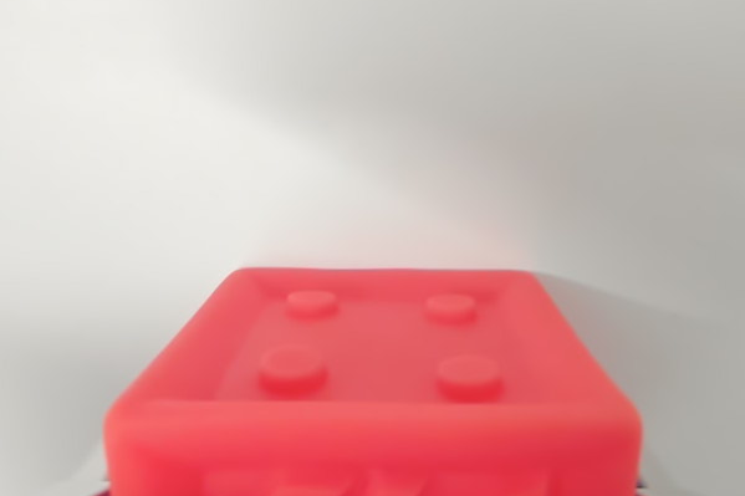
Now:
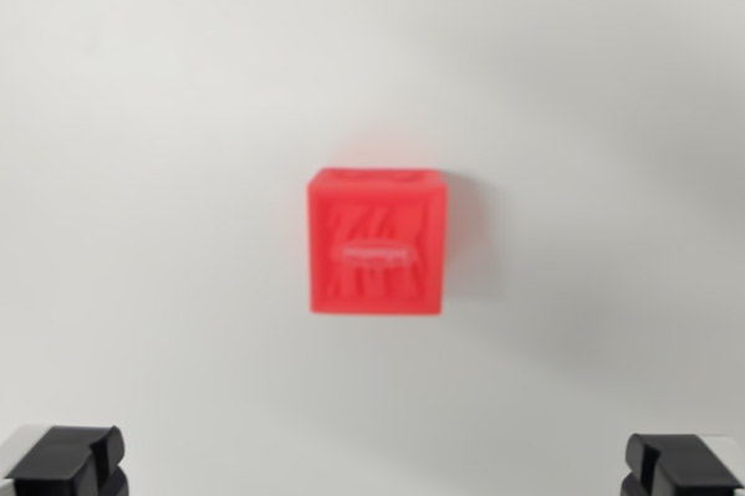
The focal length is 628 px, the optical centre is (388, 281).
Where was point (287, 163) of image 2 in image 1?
[140, 260]
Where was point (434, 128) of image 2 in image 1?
[535, 169]
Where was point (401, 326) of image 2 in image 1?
out of view
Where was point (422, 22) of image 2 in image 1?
out of view
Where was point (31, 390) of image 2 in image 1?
out of view
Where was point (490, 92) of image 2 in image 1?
[698, 69]
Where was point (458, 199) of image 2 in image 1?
[589, 349]
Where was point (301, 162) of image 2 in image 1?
[177, 257]
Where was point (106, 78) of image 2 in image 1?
out of view
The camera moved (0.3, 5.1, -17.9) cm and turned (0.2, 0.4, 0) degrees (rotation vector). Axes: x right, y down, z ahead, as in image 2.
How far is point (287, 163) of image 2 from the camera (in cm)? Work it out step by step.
Same point in image 1: (140, 260)
Lens distortion: small
Without the rotation = (140, 260) rotated by (-0.2, -0.4, 0) degrees = (135, 262)
Parallax in x = 135 − 287 = -152 px
Pixels from centre = 135 − 388 = -253 px
Depth = (focal length × move right − pixels from centre × move ahead) ÷ parallax = (628 × 0.3 − (-253) × (-17.9)) ÷ (-152) = (188.4 − 4528.7) ÷ (-152) = -4340.3 ÷ (-152) = 28.6 cm
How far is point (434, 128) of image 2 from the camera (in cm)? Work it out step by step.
Same point in image 1: (535, 169)
Lens distortion: small
Without the rotation = (535, 169) rotated by (-0.2, -0.4, 0) degrees = (530, 171)
Parallax in x = 530 − 434 = 96 px
Pixels from centre = 530 − 388 = 142 px
Depth = (focal length × move right − pixels from centre × move ahead) ÷ parallax = (628 × 0.3 − 142 × (-17.9)) ÷ 96 = (188.4 − (-2541.8)) ÷ 96 = 2730.2 ÷ 96 = 28.4 cm
